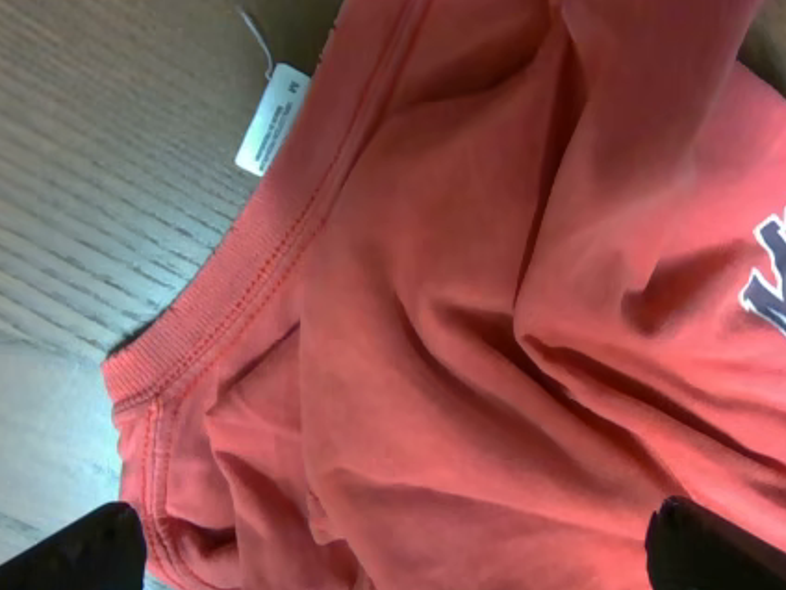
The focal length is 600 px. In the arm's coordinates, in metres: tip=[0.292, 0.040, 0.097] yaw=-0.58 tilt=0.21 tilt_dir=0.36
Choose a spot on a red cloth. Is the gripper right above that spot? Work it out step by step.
Red cloth: pixel (560, 305)
Going straight down, the gripper lands at: (357, 348)
Offset right in the image ≈ 0.060 m
Offset up in the image ≈ 0.013 m
Image right, in the arm's axes = (cos(yaw), sin(yaw)) = (cos(-0.58), sin(-0.58)) = (0.836, -0.548)
Image up, in the arm's axes = (-sin(yaw), cos(yaw)) = (0.548, 0.836)
Move = offset right · image right + offset up · image up = 0.060 · (0.836, -0.548) + 0.013 · (0.548, 0.836) = (0.057, -0.022) m
Goal = tip + move = (0.292, 0.040) + (0.057, -0.022) = (0.349, 0.018) m
Length of the move = √(0.057² + (-0.022)²) = 0.061 m
Lined up (within 0.02 m)? 0.061 ≥ 0.02, so no
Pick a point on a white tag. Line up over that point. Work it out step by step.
White tag: pixel (284, 95)
Going straight down, the gripper lands at: (357, 348)
Offset right in the image ≈ -0.020 m
Offset up in the image ≈ 0.072 m
Image right, in the arm's axes = (cos(yaw), sin(yaw)) = (cos(-0.58), sin(-0.58)) = (0.836, -0.548)
Image up, in the arm's axes = (-sin(yaw), cos(yaw)) = (0.548, 0.836)
Move = offset right · image right + offset up · image up = -0.020 · (0.836, -0.548) + 0.072 · (0.548, 0.836) = (0.023, 0.071) m
Goal = tip + move = (0.292, 0.040) + (0.023, 0.071) = (0.315, 0.111) m
Length of the move = √(0.023² + 0.071²) = 0.075 m
Lined up before the move (within 0.02 m)? 0.075 ≥ 0.02, so no
